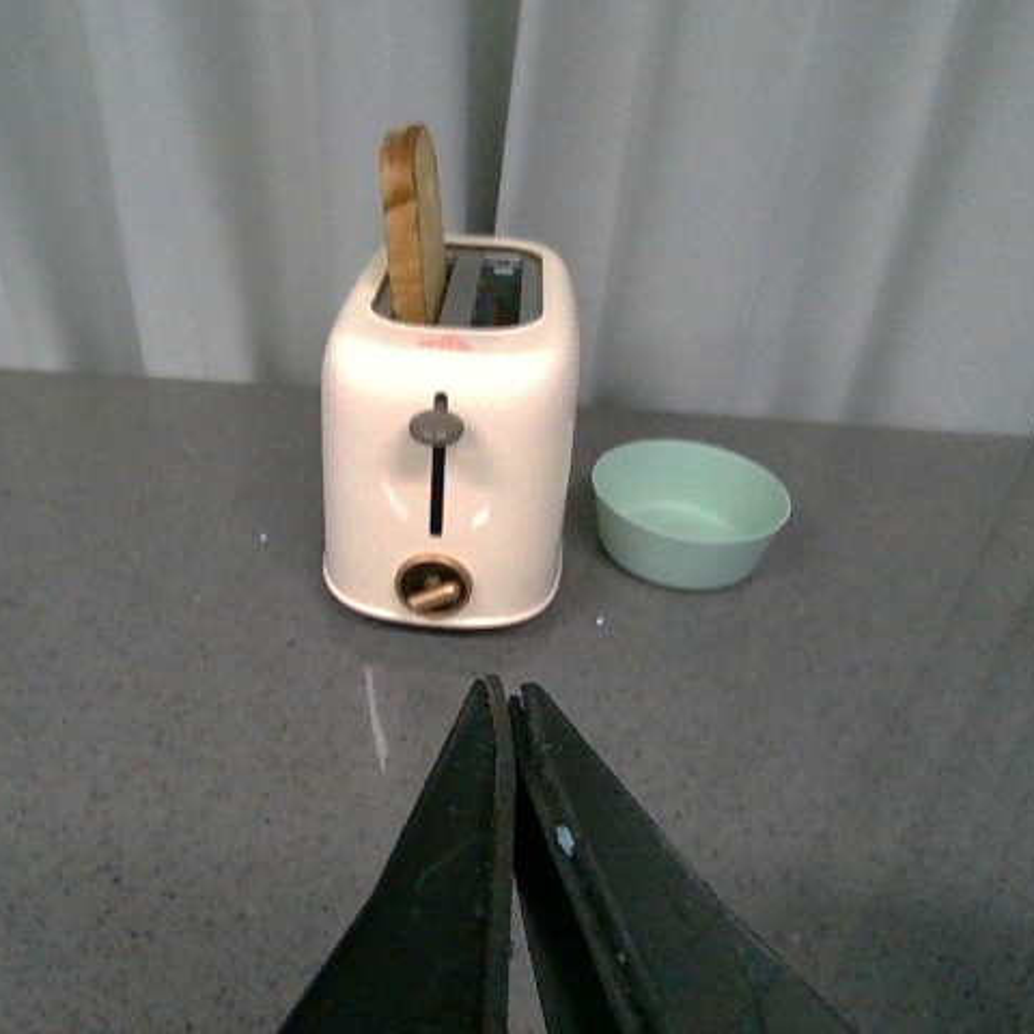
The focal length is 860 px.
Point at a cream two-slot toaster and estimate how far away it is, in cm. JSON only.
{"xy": [451, 410], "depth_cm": 38.7}
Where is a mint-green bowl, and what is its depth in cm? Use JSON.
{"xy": [690, 511], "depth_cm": 58.0}
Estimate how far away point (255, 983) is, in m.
0.310
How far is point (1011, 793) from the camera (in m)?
0.390
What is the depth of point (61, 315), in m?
0.751
